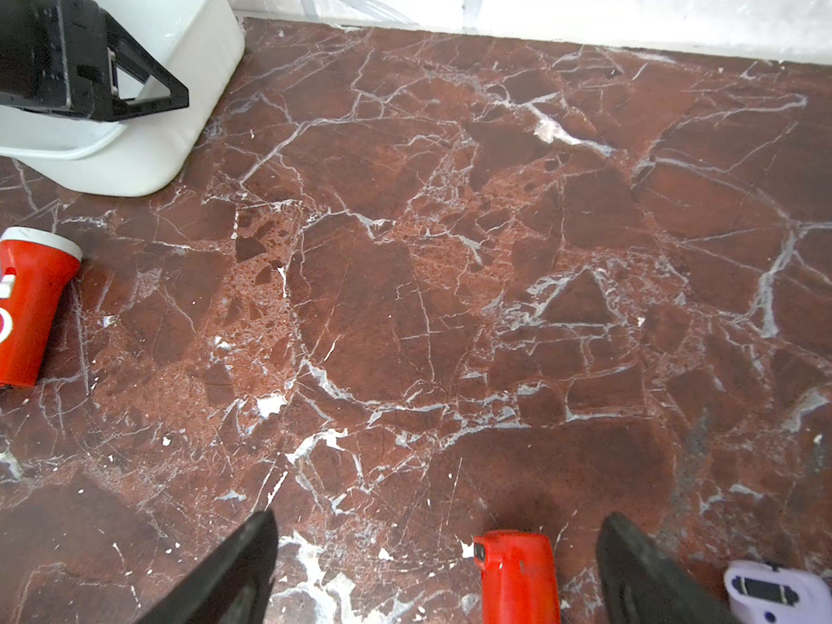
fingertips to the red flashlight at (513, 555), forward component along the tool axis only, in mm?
About 47 mm along the axis.

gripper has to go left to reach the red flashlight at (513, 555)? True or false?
false

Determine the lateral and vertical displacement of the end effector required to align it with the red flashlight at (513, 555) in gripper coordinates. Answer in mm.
Move 37 mm right and 85 mm down.

